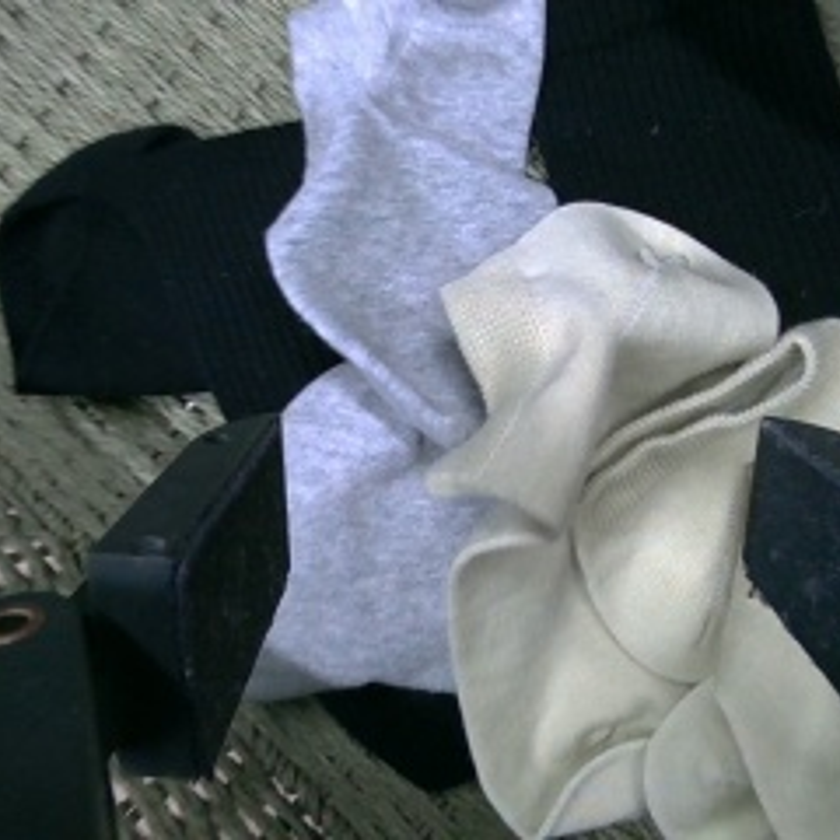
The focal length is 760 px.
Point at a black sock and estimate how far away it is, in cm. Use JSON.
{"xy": [148, 309], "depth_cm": 20.6}
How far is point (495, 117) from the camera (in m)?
0.191
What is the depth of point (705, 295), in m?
0.158
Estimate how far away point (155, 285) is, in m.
0.205
